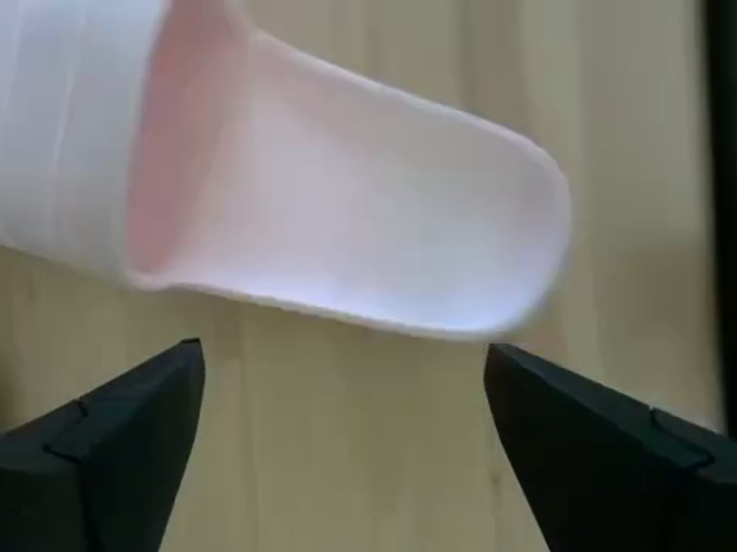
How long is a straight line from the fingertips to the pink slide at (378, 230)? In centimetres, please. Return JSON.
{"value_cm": 9.2}

